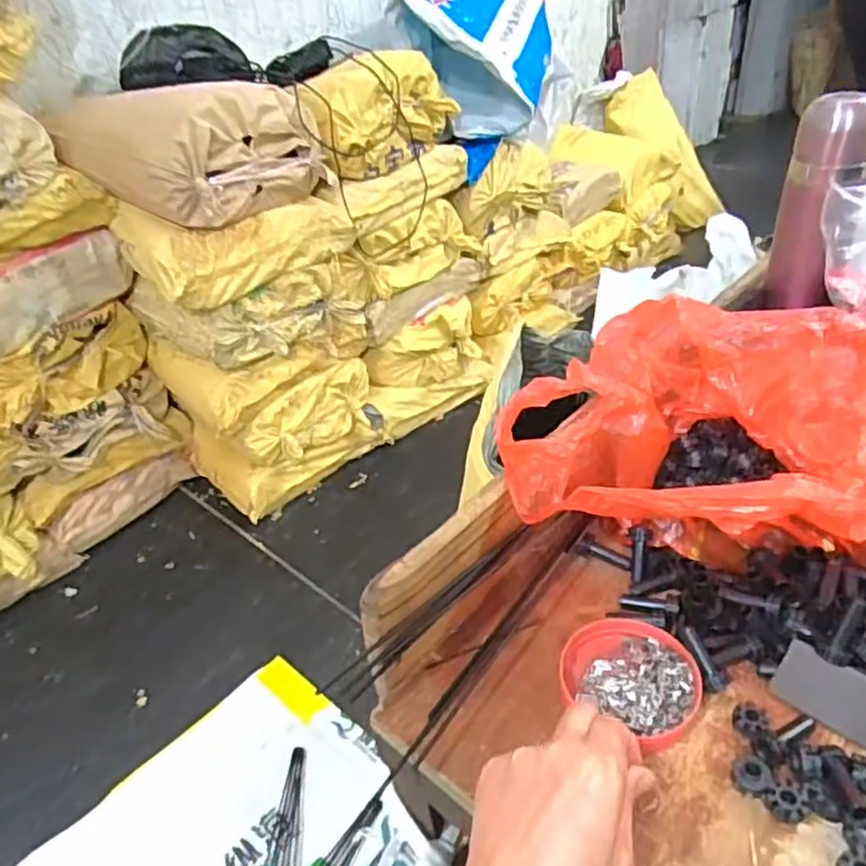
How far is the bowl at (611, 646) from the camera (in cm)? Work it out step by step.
Edge pixels: (568, 638), (695, 718)
Physical span: about 9.3 cm
Span in pixels = sqrt((695 - 568)^2 + (718 - 638)^2) = 150 px
Focal length: about 670 px
Depth = focal length * physical span / span in pixels = 670 * 9.3 / 150 = 41.5 cm
